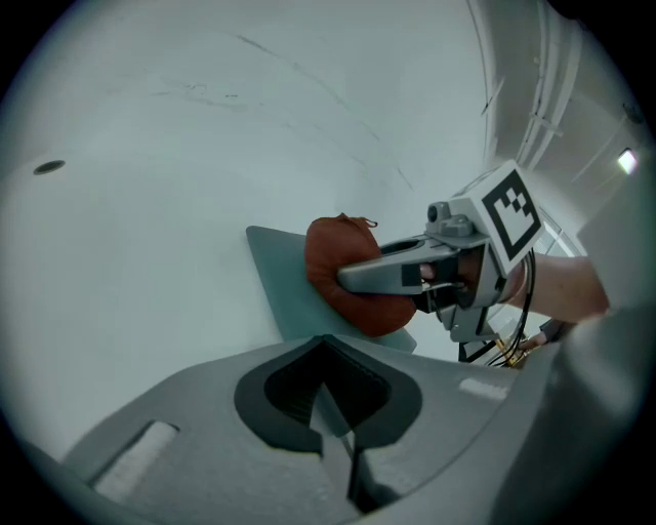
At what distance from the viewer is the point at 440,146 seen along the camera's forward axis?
25.99 inches

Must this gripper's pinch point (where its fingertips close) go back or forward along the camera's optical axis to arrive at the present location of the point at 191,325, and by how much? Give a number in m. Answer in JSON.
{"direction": "back", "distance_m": 0.026}

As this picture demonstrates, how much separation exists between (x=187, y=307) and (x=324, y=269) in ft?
0.405

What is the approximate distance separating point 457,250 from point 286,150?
0.446 m

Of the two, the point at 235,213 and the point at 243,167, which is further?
the point at 243,167

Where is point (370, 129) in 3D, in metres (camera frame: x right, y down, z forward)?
(0.148, -0.447, 0.430)

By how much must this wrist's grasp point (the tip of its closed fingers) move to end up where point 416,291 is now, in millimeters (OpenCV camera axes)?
(64, -27, 4)

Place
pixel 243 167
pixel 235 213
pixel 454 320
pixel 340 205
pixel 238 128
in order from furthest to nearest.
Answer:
pixel 340 205, pixel 243 167, pixel 238 128, pixel 235 213, pixel 454 320

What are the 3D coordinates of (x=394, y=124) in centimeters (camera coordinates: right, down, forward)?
(25.3, -51.4, 45.0)

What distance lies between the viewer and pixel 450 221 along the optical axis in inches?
4.33

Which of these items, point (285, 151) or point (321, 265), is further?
point (285, 151)

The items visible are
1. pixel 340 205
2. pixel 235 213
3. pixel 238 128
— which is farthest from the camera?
pixel 340 205

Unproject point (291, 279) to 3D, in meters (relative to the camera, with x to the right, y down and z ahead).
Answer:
(-0.036, 0.020, 0.153)

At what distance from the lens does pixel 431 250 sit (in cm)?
11.1

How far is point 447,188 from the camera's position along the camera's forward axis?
108.9 cm

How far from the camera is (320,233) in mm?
163

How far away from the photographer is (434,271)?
11.0 centimetres

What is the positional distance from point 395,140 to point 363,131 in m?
0.187

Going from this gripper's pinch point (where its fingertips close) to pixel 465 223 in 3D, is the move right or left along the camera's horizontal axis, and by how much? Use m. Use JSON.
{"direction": "right", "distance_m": 0.100}

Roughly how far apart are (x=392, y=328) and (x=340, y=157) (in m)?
0.519

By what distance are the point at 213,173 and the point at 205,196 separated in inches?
5.05

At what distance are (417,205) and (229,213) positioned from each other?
117.3cm

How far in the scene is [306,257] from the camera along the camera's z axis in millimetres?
163

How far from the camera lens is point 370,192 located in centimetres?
65.3

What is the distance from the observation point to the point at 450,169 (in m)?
0.906

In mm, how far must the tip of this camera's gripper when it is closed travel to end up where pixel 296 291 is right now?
58

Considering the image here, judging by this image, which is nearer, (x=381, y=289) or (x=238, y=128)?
(x=381, y=289)
